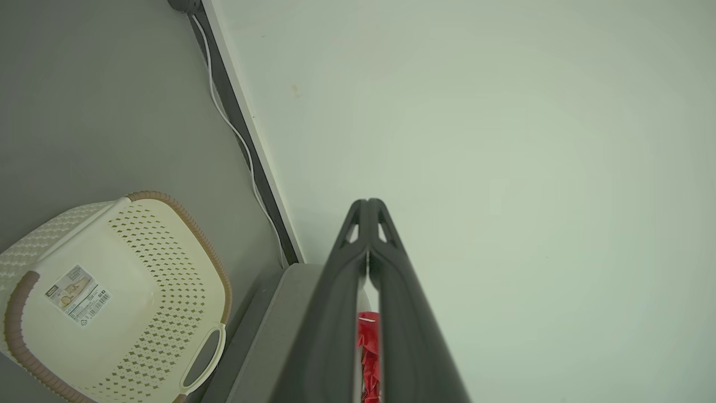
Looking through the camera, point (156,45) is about 45.5 centimetres away.
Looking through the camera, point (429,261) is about 80.4 centimetres away.
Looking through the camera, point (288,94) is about 59.1 centimetres away.
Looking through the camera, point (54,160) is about 32.0 centimetres away.
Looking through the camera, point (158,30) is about 45.7 centimetres away.
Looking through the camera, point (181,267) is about 42.7 centimetres away.
